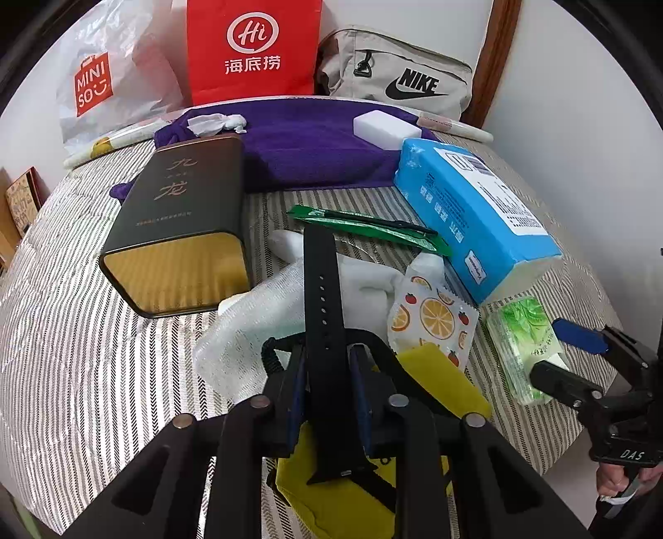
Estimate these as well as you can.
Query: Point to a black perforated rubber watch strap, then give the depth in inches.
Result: (321, 290), 4.9 in
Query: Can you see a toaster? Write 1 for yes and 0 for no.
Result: 0
